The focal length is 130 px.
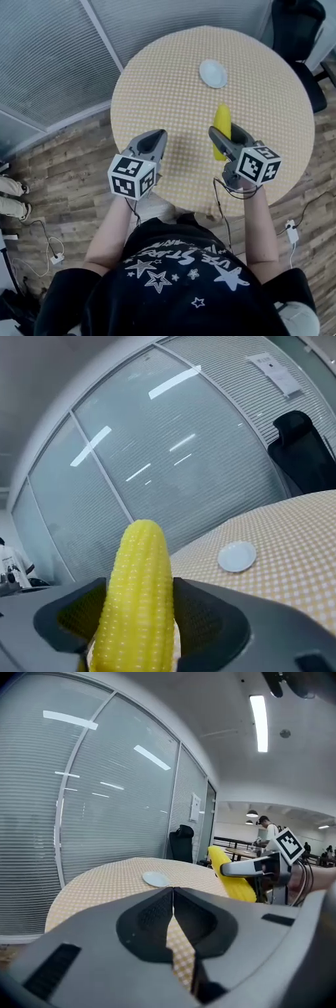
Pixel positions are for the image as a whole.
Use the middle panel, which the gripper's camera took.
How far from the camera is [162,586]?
7.4 cm

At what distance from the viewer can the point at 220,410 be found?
2.580 feet

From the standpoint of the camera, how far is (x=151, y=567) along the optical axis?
3.06 inches

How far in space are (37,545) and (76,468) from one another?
134.3cm

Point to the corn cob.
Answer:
[135,622]

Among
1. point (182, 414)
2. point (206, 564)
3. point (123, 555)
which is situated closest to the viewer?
point (123, 555)

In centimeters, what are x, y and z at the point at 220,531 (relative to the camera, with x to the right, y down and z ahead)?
(28.2, 14.3, 67.2)

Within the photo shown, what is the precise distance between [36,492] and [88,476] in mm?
936

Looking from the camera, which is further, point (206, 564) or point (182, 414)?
point (182, 414)

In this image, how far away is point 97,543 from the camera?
959 millimetres

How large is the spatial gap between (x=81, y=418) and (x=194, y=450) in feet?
3.503

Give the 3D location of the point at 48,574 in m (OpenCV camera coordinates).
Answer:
(-1.651, 0.992, 1.113)

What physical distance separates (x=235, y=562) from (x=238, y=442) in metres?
0.769

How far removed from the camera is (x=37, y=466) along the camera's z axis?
1.019 metres

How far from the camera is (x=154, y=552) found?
0.088m

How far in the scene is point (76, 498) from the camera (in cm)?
95.9

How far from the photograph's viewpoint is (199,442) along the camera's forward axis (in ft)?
2.704

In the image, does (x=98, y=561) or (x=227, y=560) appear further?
(x=98, y=561)
